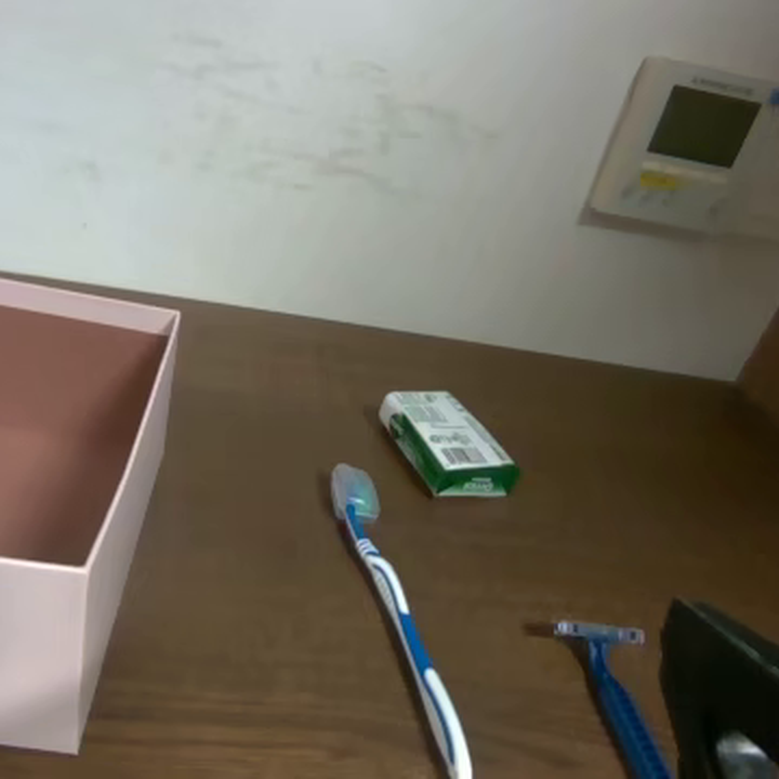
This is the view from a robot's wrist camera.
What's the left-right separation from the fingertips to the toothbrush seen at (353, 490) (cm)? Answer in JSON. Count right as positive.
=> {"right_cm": 3.5}
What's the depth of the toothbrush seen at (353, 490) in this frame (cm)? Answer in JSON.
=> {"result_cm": 39.6}
